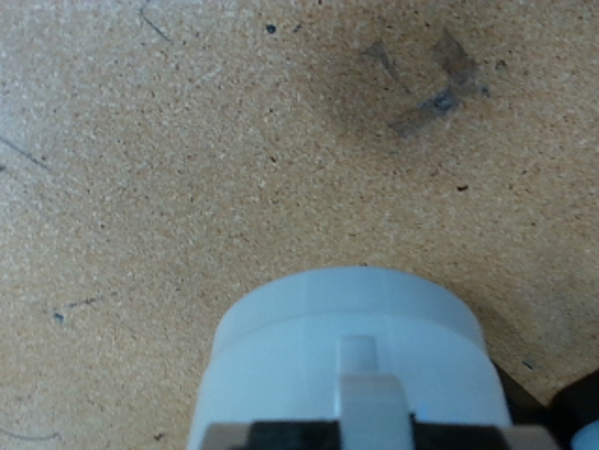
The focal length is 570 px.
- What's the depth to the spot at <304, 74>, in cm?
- approximately 24.2 cm
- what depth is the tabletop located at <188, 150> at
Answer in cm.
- approximately 25.9 cm
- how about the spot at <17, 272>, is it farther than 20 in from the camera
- nope
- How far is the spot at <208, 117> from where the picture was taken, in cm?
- approximately 25.1 cm
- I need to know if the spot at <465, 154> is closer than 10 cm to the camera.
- nope
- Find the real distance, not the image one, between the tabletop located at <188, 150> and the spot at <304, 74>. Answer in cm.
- approximately 6.3 cm
